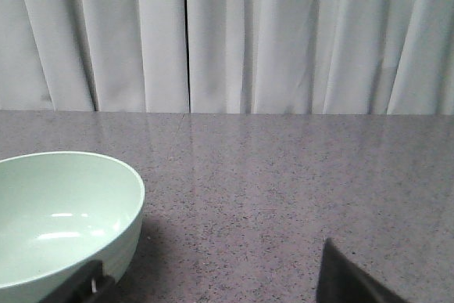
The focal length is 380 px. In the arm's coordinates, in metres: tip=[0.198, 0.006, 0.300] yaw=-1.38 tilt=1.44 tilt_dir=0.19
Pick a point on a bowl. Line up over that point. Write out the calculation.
Bowl: at (41, 214)
Where the gripper would land: below the picture
Offset right in the picture ≈ -0.189 m
Offset up in the picture ≈ 0.263 m
Picture right, in the arm's axes = (cos(yaw), sin(yaw)) = (cos(-1.38), sin(-1.38)) = (0.190, -0.982)
Picture up, in the arm's axes = (-sin(yaw), cos(yaw)) = (0.982, 0.190)
Move = offset right * picture right + offset up * picture up = -0.189 * (0.190, -0.982) + 0.263 * (0.982, 0.190) = (0.222, 0.236) m
Goal = tip + move = (0.198, 0.006) + (0.222, 0.236) = (0.420, 0.242) m
Distance to move = sqrt(0.222^2 + 0.236^2) = 0.324 m
Already lined up (within 0.02 m)? 0.324 >= 0.02, so no
